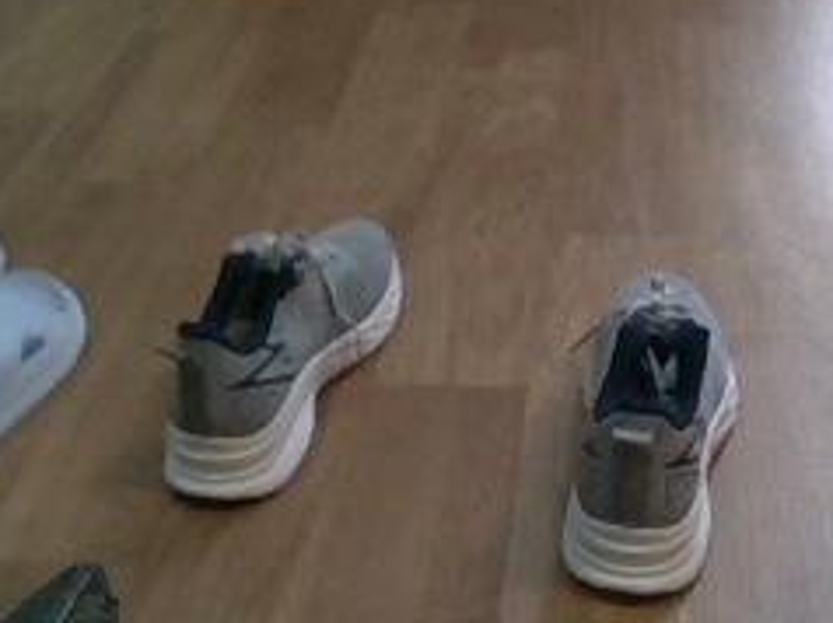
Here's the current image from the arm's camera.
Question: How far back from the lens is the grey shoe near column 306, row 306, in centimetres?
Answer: roughly 88.5 cm

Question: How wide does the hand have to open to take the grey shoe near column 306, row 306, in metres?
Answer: roughly 0.087 m

